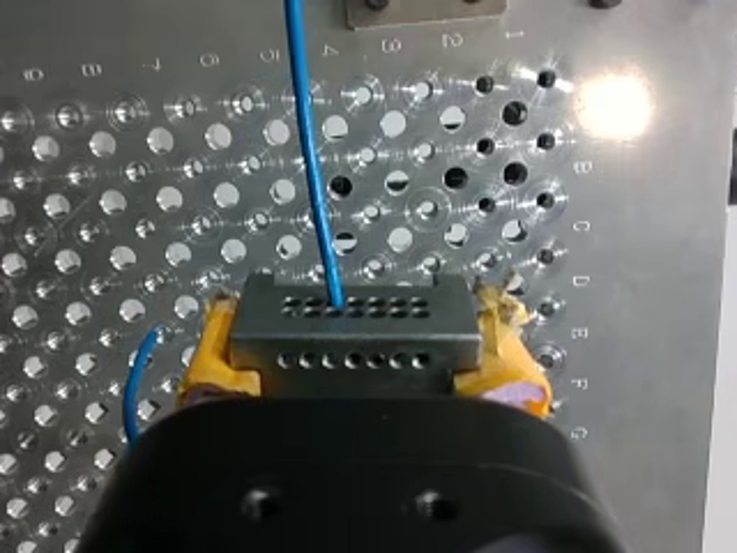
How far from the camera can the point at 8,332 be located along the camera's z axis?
0.26m

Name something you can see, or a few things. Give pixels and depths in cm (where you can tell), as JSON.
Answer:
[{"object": "table", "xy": [5, 231], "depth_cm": 24.8}, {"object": "connector", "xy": [351, 323], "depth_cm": 12.3}, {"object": "blue cable", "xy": [312, 148]}]

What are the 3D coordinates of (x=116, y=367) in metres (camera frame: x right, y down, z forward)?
(-0.096, 0.035, 0.262)

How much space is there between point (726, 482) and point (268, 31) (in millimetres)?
282

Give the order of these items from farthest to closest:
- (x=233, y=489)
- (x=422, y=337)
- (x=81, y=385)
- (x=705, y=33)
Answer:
(x=81, y=385), (x=705, y=33), (x=422, y=337), (x=233, y=489)

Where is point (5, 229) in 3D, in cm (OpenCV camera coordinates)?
(-13.1, -1.7, 24.7)

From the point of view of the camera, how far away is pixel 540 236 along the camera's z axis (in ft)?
0.82

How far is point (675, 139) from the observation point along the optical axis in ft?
0.79

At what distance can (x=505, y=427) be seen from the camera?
0.282 feet

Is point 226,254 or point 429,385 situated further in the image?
point 226,254

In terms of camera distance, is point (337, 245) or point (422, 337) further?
point (337, 245)

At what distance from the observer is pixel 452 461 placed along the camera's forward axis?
0.08 meters

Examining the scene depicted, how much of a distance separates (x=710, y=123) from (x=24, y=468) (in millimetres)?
287

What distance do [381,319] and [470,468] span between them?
0.158 ft

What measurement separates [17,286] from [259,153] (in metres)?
0.10

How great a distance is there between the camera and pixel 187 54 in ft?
0.76

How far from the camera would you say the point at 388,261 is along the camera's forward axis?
0.25 meters

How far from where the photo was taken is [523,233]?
0.25 meters
